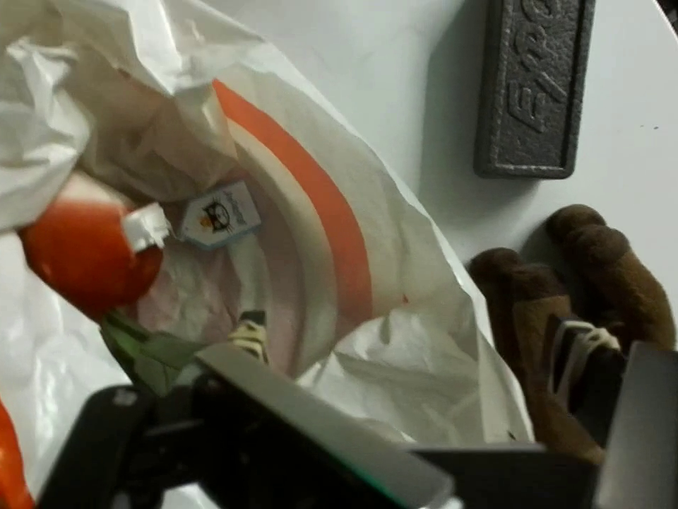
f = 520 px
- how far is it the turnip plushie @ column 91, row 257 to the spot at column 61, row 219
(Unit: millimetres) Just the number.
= 25
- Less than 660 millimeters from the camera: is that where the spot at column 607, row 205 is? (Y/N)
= Y
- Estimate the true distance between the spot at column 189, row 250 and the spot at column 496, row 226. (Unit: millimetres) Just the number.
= 201
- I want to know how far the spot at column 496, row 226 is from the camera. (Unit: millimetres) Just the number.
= 342
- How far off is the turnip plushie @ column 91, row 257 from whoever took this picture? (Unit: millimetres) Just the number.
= 276
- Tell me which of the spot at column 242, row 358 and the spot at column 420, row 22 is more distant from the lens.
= spot at column 420, row 22
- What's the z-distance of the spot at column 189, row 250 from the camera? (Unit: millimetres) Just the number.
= 336
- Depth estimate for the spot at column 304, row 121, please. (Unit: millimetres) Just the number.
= 289
